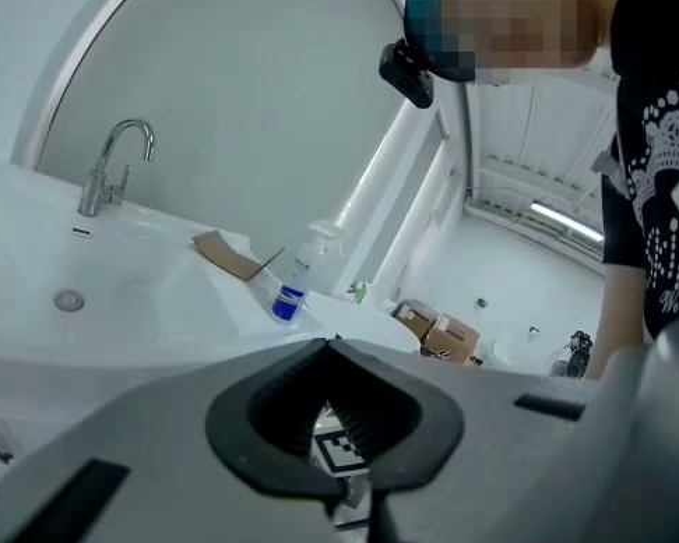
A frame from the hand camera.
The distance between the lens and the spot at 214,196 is 739 mm.
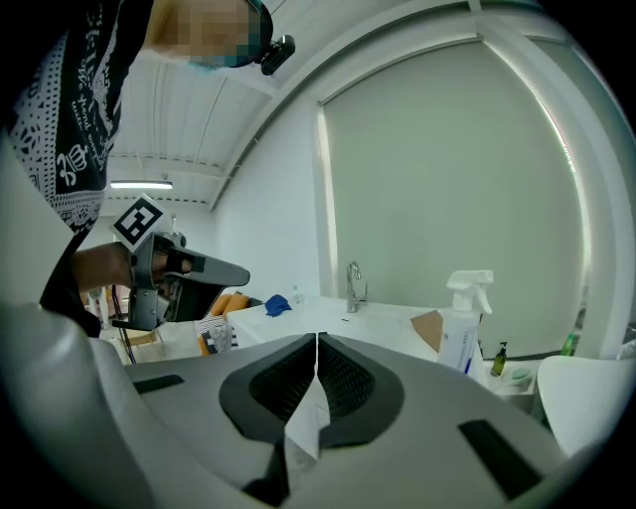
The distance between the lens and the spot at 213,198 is 3226 mm.
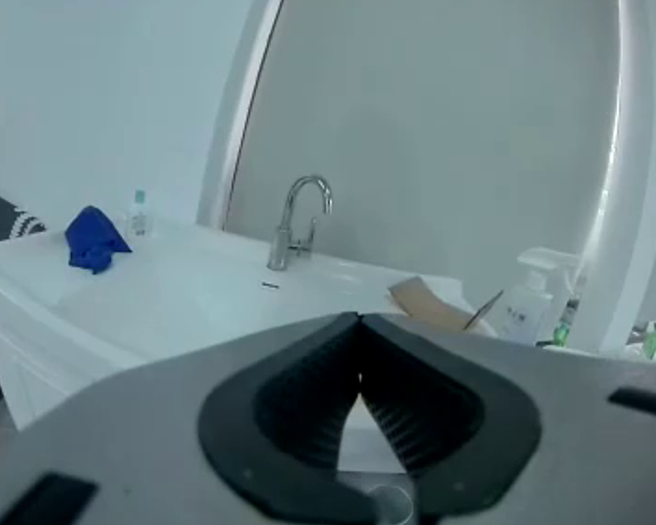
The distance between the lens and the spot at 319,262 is 768 mm.
